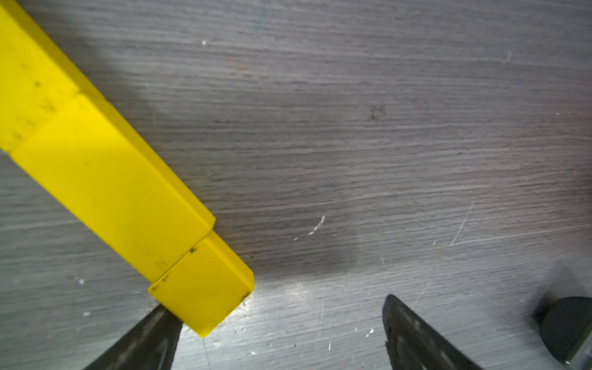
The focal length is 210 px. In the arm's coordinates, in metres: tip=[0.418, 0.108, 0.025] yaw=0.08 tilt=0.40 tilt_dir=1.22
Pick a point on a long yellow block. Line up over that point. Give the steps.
Long yellow block: at (66, 136)
Going straight down, the gripper lands at: (284, 290)
Offset right in the picture ≈ -0.076 m
Offset up in the picture ≈ 0.067 m
Picture right, in the arm's axes = (cos(yaw), sin(yaw)) = (cos(0.08), sin(0.08)) = (0.997, 0.080)
Picture up, in the arm's axes = (-sin(yaw), cos(yaw)) = (-0.080, 0.997)
Move = offset right · picture right + offset up · picture up = -0.076 · (0.997, 0.080) + 0.067 · (-0.080, 0.997) = (-0.081, 0.061) m
New position = tip + move = (0.418, 0.108) + (-0.081, 0.061) = (0.337, 0.169) m
Distance to move = √((-0.081)² + 0.061²) = 0.101 m
Lined up before the move (within 0.02 m)? 0.101 ≥ 0.02, so no
